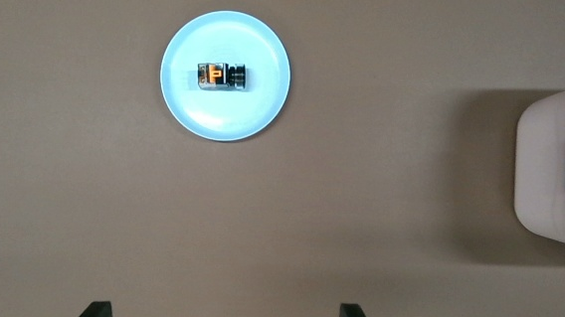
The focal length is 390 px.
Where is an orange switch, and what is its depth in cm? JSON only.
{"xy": [223, 77], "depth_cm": 52.9}
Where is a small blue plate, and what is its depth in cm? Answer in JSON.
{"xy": [227, 123], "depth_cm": 56.6}
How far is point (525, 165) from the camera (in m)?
0.525
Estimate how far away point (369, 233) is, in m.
0.569
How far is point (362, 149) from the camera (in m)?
0.567
